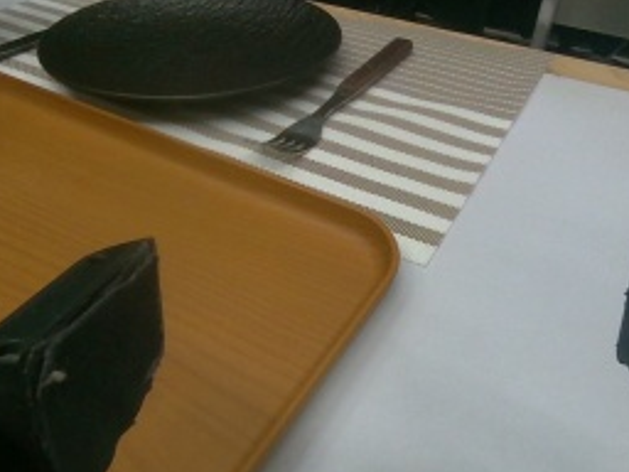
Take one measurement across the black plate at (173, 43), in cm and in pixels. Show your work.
True size ≈ 20.6 cm
Edge pixels: (40, 44), (340, 44)
Size in the image = 340 - 40 = 300 px
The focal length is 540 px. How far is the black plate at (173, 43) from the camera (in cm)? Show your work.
Depth = focal length * true size / size in the image = 540 * 20.6 / 300 = 37.1 cm
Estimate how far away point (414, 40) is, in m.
0.439
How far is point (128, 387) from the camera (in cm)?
7.8
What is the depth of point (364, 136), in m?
0.322
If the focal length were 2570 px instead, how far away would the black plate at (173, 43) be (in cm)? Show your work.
Depth = focal length * true size / size in the image = 2570 * 20.6 / 300 = 176.5 cm
